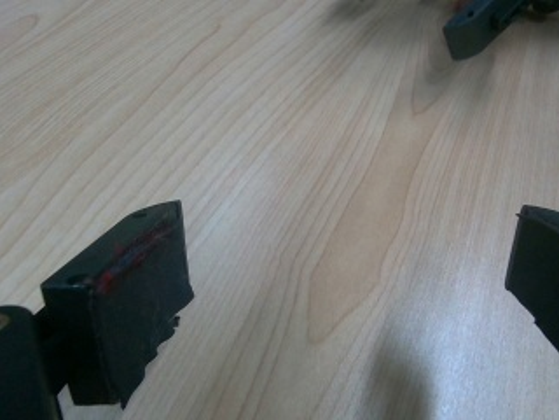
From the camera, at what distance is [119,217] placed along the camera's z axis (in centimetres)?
14.9

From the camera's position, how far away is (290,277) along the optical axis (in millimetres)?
134

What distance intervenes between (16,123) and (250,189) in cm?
11.2

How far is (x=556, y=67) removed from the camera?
0.22m

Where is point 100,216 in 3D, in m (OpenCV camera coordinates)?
(-0.067, 0.002, 0.150)

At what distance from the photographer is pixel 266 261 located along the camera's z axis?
138 millimetres

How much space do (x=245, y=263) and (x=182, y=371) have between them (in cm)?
4.0

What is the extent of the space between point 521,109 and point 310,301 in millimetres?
161

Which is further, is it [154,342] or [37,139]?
[37,139]

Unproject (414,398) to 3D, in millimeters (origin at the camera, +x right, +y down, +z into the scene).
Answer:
(41, 56, 110)

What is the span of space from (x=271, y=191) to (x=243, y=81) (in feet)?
0.25

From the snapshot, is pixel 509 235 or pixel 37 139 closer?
pixel 509 235

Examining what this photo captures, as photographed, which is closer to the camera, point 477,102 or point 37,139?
point 37,139

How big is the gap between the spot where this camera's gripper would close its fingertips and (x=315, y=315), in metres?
0.03

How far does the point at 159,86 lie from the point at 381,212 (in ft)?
0.42

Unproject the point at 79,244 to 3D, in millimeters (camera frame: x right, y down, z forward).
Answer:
(-71, 12, 142)

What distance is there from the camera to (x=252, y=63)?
21.2cm

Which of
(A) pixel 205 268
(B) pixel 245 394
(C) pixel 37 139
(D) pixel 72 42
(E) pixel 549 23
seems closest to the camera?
(B) pixel 245 394

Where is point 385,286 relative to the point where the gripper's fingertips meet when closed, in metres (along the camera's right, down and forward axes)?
(0.018, 0.019, 0.020)

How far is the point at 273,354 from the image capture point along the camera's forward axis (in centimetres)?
11.8

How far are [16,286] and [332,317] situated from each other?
4.13 inches

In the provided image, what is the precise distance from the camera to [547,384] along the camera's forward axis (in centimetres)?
11.1

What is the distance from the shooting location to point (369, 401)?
0.11m

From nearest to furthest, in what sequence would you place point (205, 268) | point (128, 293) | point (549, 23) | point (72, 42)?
point (128, 293) → point (205, 268) → point (72, 42) → point (549, 23)

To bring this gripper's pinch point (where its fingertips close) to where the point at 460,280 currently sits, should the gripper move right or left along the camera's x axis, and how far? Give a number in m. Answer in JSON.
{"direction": "right", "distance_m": 0.046}

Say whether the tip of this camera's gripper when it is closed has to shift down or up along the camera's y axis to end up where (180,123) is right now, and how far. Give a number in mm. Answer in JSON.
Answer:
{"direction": "up", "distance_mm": 48}

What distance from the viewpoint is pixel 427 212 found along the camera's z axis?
0.15 meters
